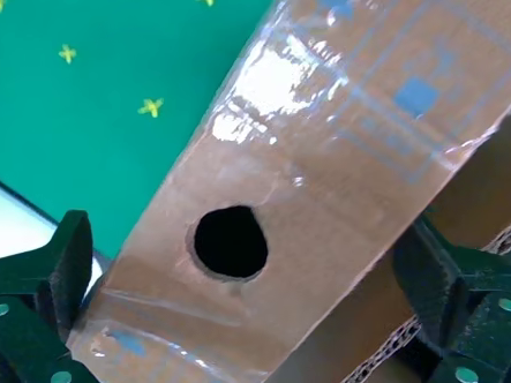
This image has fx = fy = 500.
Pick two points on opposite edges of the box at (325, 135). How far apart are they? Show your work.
True span ≈ 5.0 cm
Edge pixels: (241, 59), (414, 215)
Apparent span = √((414 − 241)² + (215 − 59)²) = 233 px
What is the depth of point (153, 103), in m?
0.35
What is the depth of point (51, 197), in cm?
39.3
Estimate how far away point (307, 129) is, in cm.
10.5
